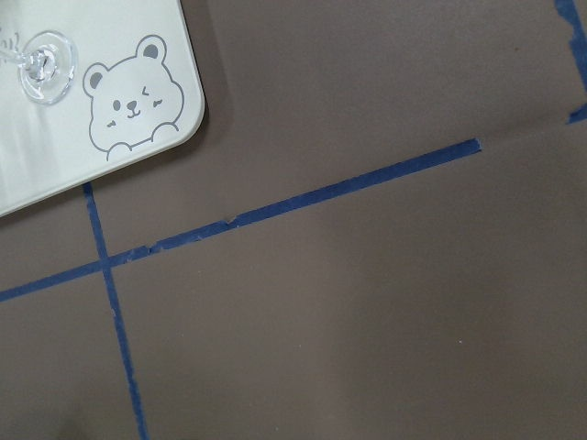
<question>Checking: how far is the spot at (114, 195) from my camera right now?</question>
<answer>38.2 cm</answer>
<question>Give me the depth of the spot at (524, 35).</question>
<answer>27.5 cm</answer>
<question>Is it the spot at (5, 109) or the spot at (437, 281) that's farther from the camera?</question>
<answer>the spot at (5, 109)</answer>
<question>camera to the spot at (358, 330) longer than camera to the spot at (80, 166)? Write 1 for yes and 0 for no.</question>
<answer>0</answer>
